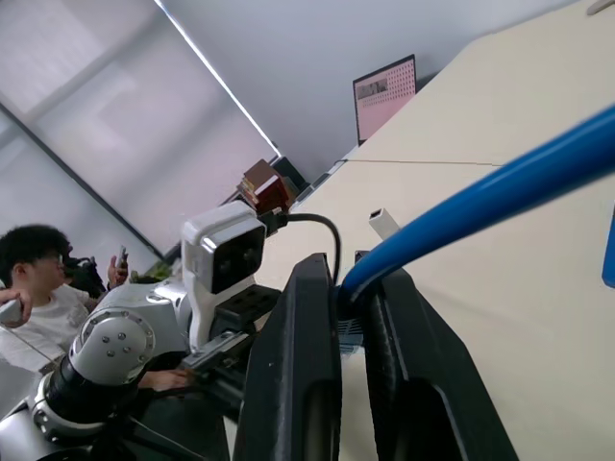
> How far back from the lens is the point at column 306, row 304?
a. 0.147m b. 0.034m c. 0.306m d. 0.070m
d.
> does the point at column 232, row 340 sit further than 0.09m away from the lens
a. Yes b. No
a.
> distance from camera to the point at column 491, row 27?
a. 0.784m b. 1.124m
a.
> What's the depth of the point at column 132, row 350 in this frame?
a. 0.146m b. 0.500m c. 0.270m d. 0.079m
c.
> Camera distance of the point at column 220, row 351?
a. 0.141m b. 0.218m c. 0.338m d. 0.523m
b.
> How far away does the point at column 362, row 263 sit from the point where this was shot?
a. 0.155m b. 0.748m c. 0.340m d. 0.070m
d.
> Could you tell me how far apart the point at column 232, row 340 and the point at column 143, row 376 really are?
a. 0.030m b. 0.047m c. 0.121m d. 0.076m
c.
